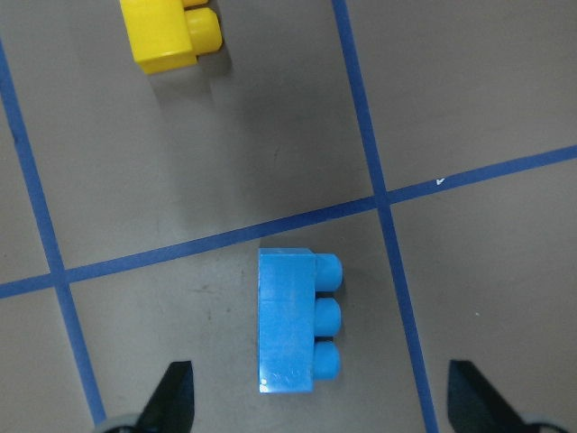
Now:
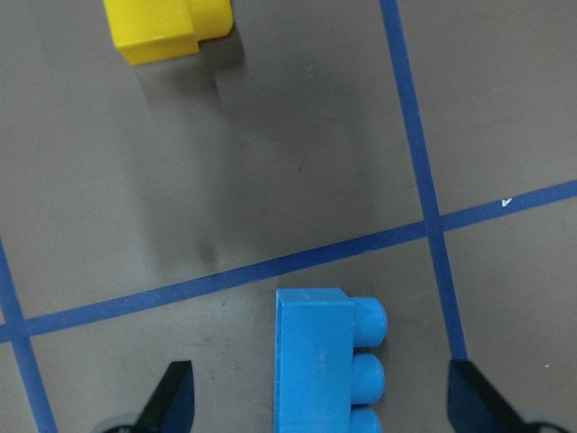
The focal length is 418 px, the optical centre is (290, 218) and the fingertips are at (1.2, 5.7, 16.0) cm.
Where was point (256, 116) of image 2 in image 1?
[241, 114]
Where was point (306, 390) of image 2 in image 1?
[280, 321]
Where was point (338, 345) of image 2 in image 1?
[303, 288]
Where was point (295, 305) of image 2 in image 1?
[269, 256]
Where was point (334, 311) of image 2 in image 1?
[300, 261]
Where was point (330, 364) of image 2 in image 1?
[297, 302]
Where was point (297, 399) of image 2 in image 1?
[273, 329]
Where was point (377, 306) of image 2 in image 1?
[334, 259]
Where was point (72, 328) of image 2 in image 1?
[101, 277]
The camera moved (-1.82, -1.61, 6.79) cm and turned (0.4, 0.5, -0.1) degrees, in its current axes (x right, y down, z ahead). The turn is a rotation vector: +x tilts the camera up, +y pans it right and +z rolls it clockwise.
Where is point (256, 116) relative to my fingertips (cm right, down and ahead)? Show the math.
Match in image 1: (241, 114)
Lens distortion: small
Without the rotation = (241, 114) rotated by (-0.4, -0.5, 0.1) degrees = (238, 117)
Parallax in x = 238 - 256 = -18 px
Pixels from centre = 238 - 290 = -52 px
Depth = (focal length × move right - pixels from centre × move ahead) / parallax = (418 × (-1.82) - (-52) × 6.79) / (-18) = (-760.76 - (-353.08)) / (-18) = -407.68 / (-18) = 22.6 cm
Right of the camera = (x - centre x) × depth / focal length = (256 - 290) × 22.6 / 418 = -1.8 cm
Down from the camera = (y - centre y) × depth / focal length = (116 - 218) × 22.6 / 418 = -5.5 cm
From the fingertips = (right, down, depth) - fingertips = (-1.8, -5.5, 22.6) - (1.2, 5.7, 16.0) = (-3.0, -11.2, 6.6) cm
Is that point where the fingertips would close? no
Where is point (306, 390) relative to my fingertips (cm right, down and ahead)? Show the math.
Match in image 1: (280, 321)
Lens distortion: small
Without the rotation = (280, 321) rotated by (-0.4, -0.5, 0.1) degrees = (276, 324)
Parallax in y = 324 - 390 = -66 px
Pixels from centre = 324 - 218 = 106 px
Depth = (focal length × move down - pixels from centre × move ahead) / parallax = (418 × (-1.61) - 106 × 6.79) / (-66) = (-672.98 - 719.74) / (-66) = -1392.72 / (-66) = 21.1 cm
Right of the camera = (x - centre x) × depth / focal length = (306 - 290) × 21.1 / 418 = 0.8 cm
Down from the camera = (y - centre y) × depth / focal length = (390 - 218) × 21.1 / 418 = 8.7 cm
From the fingertips = (right, down, depth) - fingertips = (0.8, 8.7, 21.1) - (1.2, 5.7, 16.0) = (-0.4, 3.0, 5.1) cm
Is that point where the fingertips would close? no
